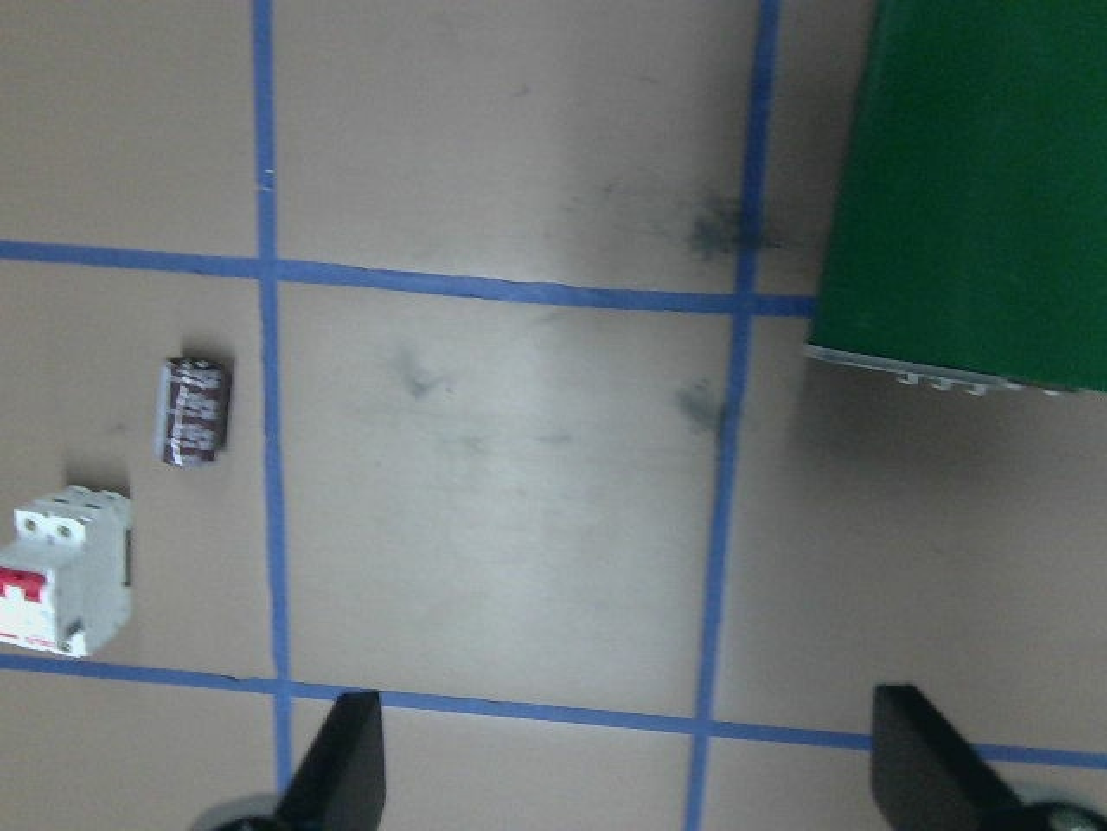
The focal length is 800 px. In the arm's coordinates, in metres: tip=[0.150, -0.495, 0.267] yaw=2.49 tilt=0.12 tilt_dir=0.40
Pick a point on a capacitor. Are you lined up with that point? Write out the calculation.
Capacitor: at (191, 433)
Where the gripper would land: (612, 418)
Offset right in the image ~ -0.221 m
Offset up in the image ~ -0.005 m
Image right, in the arm's axes = (cos(yaw), sin(yaw)) = (cos(2.49), sin(2.49)) = (-0.795, 0.606)
Image up, in the arm's axes = (-sin(yaw), cos(yaw)) = (-0.606, -0.795)
Move = offset right * image right + offset up * image up = -0.221 * (-0.795, 0.606) + (-0.005) * (-0.606, -0.795) = (0.179, -0.130) m
New position = tip + move = (0.150, -0.495) + (0.179, -0.130) = (0.329, -0.625) m
Distance to move = sqrt(0.179**2 + (-0.130)**2) = 0.221 m
Lined up (within 0.02 m)? 0.221 >= 0.02, so no
